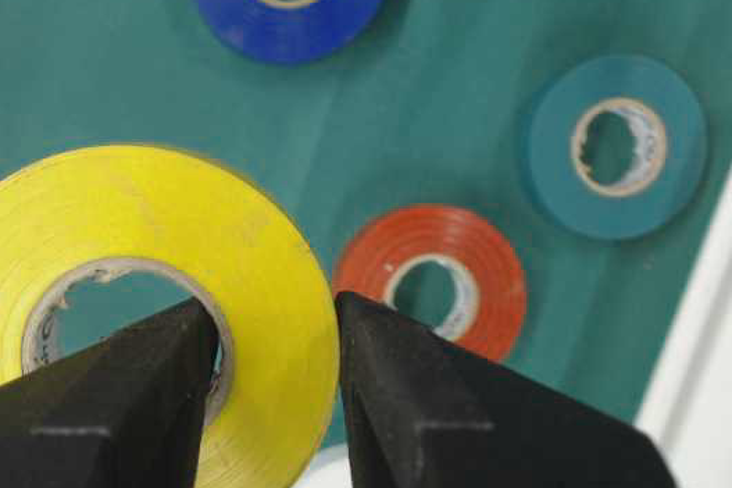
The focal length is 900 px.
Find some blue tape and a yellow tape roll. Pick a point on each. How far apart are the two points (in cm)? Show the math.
Blue tape: at (643, 81), depth ≈ 33.0 cm
Yellow tape roll: at (90, 213), depth ≈ 13.5 cm
Offset across the image ≈ 17.3 cm
Depth offset = 33.0 − 13.5 = 19.5 cm
Total distance = √(offset across the image² + depth offset²) = √(17.3² + 19.5²) = 26.1 cm
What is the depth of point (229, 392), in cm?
14.0
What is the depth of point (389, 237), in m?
0.333
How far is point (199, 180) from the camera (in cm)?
13.5
